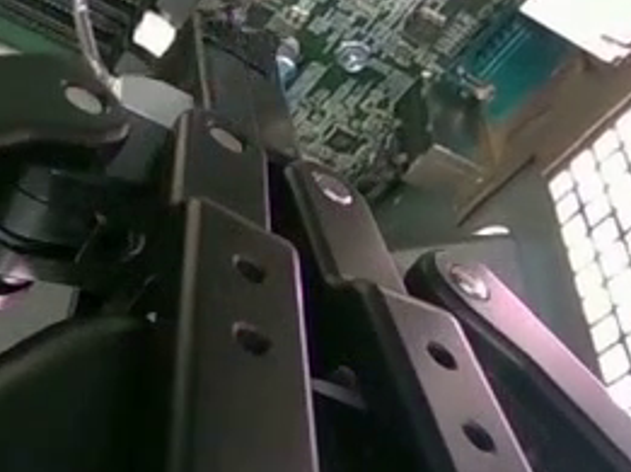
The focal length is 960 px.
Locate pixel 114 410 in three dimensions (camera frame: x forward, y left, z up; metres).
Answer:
(0.079, 0.017, -0.014)

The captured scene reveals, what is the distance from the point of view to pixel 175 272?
0.090 m

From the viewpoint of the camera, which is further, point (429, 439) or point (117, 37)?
point (117, 37)

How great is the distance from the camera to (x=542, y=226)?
0.662ft

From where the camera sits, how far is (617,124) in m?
0.194

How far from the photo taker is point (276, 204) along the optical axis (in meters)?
0.126

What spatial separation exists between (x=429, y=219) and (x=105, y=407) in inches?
6.49

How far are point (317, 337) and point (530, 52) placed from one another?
13.0cm

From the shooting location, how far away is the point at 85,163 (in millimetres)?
106

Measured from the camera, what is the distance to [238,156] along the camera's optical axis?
0.120 meters

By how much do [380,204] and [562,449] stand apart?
15.6 cm

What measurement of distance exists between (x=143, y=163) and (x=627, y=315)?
95 mm

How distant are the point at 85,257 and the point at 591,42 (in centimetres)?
12.0

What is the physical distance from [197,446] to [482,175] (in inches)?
6.28

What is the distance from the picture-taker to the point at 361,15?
0.720 feet

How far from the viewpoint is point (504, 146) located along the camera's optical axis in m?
0.221

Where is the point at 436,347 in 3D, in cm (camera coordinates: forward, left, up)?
(10.1, -1.2, -1.1)

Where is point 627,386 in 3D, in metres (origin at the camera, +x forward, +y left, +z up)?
(0.168, -0.049, -0.023)

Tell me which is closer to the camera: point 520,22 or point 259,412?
point 259,412

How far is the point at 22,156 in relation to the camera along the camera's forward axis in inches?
3.93
